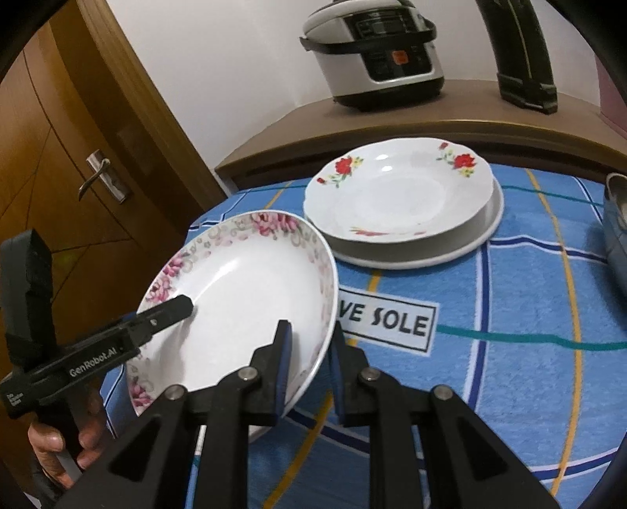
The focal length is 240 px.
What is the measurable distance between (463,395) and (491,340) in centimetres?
3.7

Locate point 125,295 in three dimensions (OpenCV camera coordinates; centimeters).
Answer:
(-44.4, 6.7, 46.5)

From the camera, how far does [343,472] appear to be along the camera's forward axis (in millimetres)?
92

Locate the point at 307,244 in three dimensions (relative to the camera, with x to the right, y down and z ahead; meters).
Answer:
(0.001, -0.015, 0.153)

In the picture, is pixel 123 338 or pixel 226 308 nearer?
pixel 123 338

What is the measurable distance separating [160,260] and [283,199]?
440mm

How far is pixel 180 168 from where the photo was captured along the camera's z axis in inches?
14.83

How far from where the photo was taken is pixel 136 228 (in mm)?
488

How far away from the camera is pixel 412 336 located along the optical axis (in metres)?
0.13

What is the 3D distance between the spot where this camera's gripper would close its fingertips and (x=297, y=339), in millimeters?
7

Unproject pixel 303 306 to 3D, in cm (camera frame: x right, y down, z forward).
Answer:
(-0.1, 2.2, 13.9)

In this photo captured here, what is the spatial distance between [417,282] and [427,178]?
0.423 ft

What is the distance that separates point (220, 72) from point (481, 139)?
546mm

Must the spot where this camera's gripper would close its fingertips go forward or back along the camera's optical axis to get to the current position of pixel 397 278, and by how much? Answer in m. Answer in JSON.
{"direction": "forward", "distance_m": 0.034}

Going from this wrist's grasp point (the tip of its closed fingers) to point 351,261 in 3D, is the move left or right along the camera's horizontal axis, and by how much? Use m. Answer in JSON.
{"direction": "right", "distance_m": 0.033}

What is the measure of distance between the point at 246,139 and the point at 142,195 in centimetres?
30.0

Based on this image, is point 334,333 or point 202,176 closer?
point 334,333

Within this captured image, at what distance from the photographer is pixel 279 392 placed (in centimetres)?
7.6

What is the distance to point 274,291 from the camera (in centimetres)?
15.8

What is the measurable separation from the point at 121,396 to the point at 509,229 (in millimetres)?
414

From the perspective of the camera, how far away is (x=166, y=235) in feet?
1.83

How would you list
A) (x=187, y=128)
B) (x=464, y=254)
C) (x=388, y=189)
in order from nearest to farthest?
(x=464, y=254)
(x=388, y=189)
(x=187, y=128)

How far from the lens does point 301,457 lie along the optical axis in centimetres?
10.5

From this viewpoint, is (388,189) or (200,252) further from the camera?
(388,189)

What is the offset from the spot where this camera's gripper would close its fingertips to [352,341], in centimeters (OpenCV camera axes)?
(2.8, 1.0, 1.6)

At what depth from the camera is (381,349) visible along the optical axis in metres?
0.13

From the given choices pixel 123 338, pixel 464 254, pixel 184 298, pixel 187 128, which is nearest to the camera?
pixel 123 338
